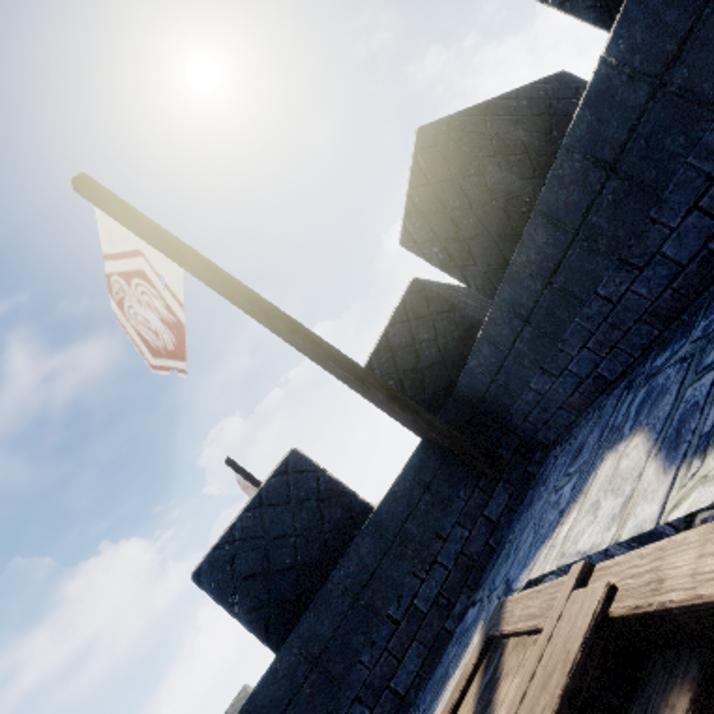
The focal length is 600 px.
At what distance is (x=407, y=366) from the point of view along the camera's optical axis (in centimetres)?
632

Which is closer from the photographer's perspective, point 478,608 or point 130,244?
point 478,608

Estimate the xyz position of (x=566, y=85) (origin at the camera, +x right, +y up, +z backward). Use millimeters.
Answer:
(1510, 1953, -3973)

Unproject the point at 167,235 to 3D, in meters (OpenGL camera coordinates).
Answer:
(-2.01, 1.34, -6.41)

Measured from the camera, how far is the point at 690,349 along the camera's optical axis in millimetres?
2813

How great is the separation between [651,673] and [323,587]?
365cm

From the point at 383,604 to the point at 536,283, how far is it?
2903mm

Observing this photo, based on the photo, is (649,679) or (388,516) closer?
(649,679)

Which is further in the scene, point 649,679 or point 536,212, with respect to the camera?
point 536,212

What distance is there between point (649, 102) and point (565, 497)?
236 centimetres

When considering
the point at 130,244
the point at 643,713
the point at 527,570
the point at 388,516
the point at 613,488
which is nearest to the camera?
the point at 643,713

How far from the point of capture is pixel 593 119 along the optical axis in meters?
2.58

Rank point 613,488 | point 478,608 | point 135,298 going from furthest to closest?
point 135,298 → point 478,608 → point 613,488

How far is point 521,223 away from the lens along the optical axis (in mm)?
3836

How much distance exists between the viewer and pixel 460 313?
596 cm

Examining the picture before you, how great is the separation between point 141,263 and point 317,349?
266cm

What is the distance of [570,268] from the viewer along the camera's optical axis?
347 centimetres

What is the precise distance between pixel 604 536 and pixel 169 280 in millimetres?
5662

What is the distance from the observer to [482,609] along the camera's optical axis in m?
4.31

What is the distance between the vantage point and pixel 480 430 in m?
5.72

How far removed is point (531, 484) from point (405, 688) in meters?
1.88

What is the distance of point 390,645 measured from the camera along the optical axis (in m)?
5.02

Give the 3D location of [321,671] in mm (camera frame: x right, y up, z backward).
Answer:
(-243, -2294, -4940)
